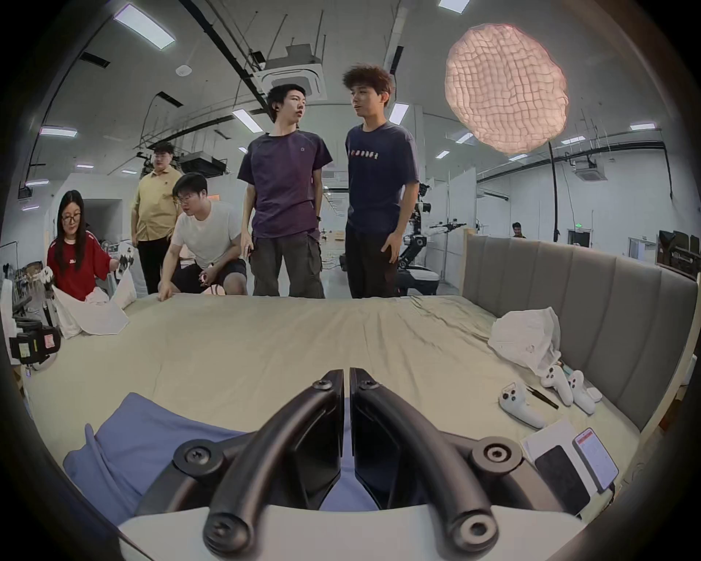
Is the surface at (463, 327) nearer than 2 meters to the camera or not? Write 1 for yes and 0 for no. -> 1
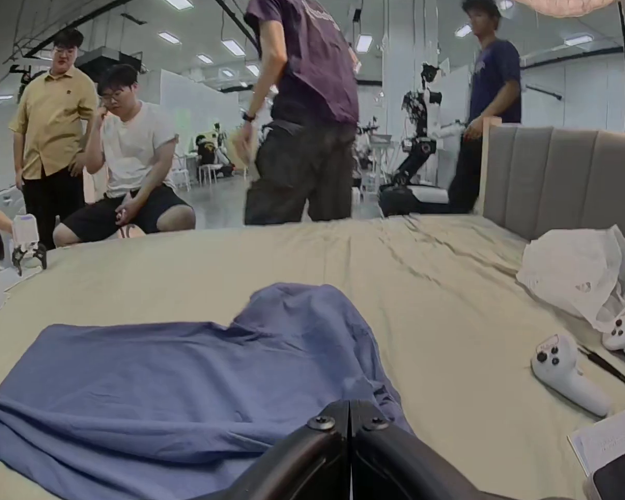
Is the surface at (421, 352) nearer than 0.25 meters to the camera or not? Write 1 for yes and 0 for no. -> 0
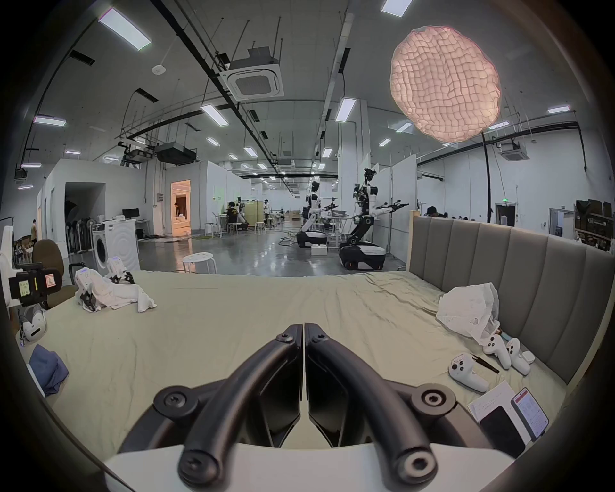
Is the surface at (362, 188) nearer than 1 meter to the camera or not? Write 1 for yes and 0 for no. -> 0
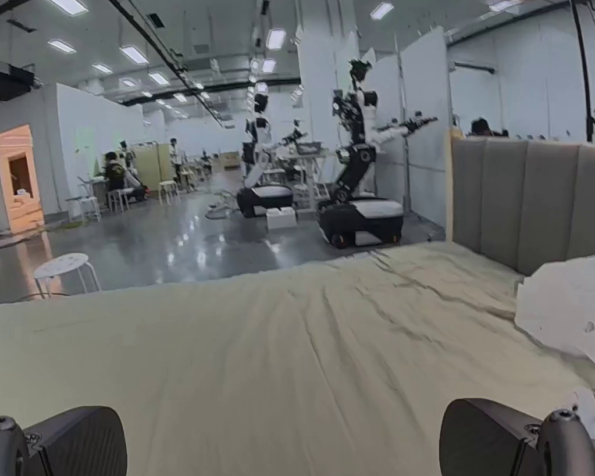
Is the surface at (356, 239) nearer than 6 meters to the camera or not? Write 1 for yes and 0 for no. -> 1
